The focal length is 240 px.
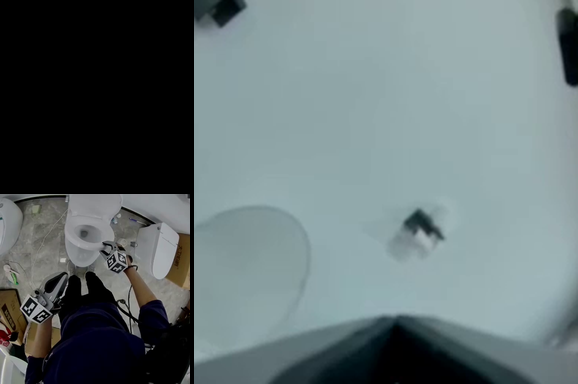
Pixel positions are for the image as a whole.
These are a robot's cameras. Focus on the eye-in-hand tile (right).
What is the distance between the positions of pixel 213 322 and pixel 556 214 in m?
1.97

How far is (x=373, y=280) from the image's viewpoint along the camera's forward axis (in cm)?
106.2

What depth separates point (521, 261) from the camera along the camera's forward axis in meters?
1.53

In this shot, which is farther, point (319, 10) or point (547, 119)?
point (547, 119)

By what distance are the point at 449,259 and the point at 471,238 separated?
6.58 inches

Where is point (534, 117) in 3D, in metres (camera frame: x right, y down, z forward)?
(0.765, -0.389, 1.088)

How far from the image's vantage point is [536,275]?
172.8 centimetres

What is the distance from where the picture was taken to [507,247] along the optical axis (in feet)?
4.54

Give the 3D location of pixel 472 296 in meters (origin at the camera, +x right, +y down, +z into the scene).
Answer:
(0.572, 0.688, 1.439)

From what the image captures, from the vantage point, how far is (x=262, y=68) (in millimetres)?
621

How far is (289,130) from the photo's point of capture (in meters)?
0.71

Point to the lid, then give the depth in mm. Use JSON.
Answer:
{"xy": [226, 278], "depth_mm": 485}

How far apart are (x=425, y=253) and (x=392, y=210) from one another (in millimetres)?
319

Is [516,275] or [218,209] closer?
[218,209]

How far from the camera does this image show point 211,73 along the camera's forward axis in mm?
568

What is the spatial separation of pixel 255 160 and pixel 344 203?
34.5 cm

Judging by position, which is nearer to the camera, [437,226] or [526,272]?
[437,226]

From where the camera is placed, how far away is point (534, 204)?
4.410ft
